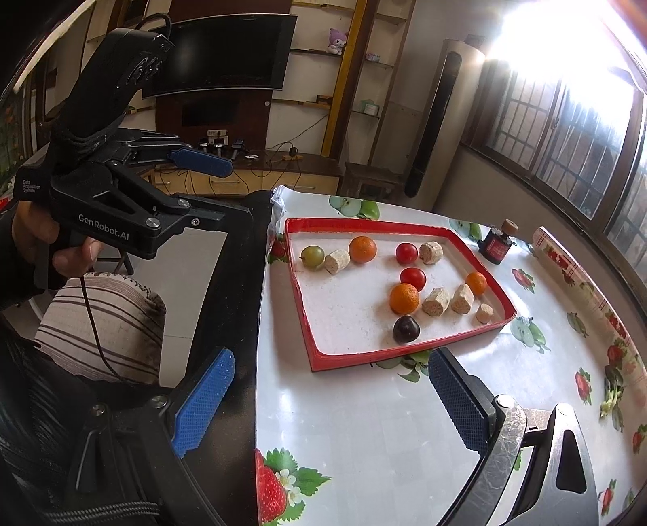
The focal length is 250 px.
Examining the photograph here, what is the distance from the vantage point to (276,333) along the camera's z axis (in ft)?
0.752

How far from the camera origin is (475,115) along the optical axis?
4.938 feet

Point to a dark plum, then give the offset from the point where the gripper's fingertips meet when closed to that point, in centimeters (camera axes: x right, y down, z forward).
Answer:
(405, 329), offset (7.5, 1.5, 11.1)

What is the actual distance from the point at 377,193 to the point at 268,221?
165.0cm

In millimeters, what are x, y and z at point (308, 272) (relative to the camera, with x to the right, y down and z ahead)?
(-25, -8, 299)

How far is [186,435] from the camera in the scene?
0.199ft

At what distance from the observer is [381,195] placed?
1850 mm

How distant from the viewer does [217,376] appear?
0.091m

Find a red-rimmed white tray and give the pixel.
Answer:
(299, 291)

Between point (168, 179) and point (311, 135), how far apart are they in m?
1.243

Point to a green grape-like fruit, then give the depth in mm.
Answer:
(313,255), 292 mm

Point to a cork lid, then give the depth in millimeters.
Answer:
(509,227), 384 millimeters

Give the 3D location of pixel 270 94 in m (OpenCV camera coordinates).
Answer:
(-0.477, -1.482, 1.563)

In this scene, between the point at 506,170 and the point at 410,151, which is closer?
the point at 506,170

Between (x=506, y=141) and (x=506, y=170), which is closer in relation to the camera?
(x=506, y=170)

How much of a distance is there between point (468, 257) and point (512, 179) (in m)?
1.553

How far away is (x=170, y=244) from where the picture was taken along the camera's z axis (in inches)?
53.34

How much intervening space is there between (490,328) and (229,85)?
7.039 ft

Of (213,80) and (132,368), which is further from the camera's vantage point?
(213,80)

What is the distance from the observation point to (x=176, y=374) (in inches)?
32.48

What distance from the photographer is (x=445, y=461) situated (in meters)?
0.159
